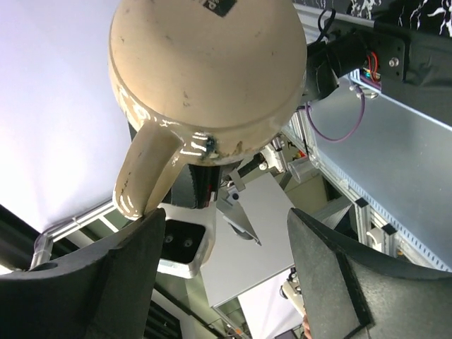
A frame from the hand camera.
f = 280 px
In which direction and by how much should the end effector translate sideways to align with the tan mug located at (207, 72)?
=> 6 mm left
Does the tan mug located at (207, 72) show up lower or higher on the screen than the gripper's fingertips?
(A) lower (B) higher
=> (B)
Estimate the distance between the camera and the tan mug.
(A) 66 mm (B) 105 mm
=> (B)
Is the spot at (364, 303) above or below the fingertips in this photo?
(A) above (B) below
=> (B)
